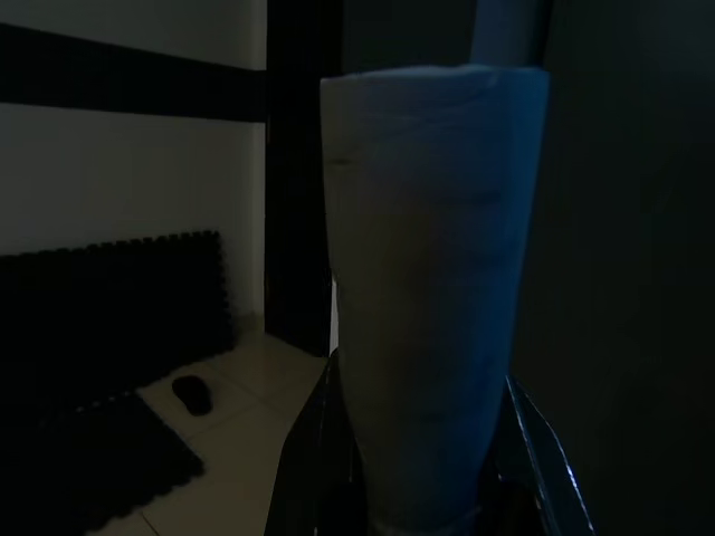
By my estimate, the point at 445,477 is 6.3 cm from the camera.
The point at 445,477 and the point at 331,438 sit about 1.8 cm from each other.
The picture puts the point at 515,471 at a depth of 6.6 cm.
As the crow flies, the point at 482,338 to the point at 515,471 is 2.3 cm.
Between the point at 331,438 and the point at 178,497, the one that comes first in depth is the point at 331,438.
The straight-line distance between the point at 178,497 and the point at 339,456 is 102.4 cm.
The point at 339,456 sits 6.8 cm from the camera.
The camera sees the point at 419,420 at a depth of 6.0 cm.
